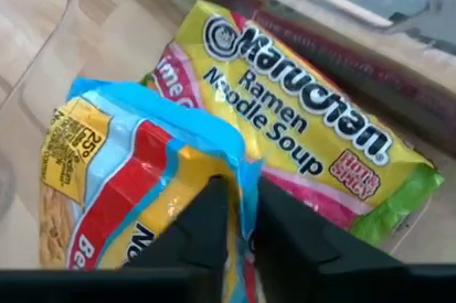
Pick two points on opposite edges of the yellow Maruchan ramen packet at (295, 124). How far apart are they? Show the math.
True size ≈ 12.8 cm
Edges: (175, 34), (411, 212)
Size in pixels = sqrt((411 - 175)^2 + (212 - 34)^2) = 296 px
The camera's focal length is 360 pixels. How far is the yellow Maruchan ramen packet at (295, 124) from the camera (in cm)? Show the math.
Distance = focal length * true size / size in pixels = 360 * 12.8 / 296 = 15.6 cm
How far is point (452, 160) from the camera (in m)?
0.159
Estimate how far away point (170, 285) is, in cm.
3.5
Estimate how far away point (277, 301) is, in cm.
8.8
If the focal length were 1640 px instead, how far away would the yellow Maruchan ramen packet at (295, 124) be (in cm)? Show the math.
Distance = focal length * true size / size in pixels = 1640 * 12.8 / 296 = 70.9 cm
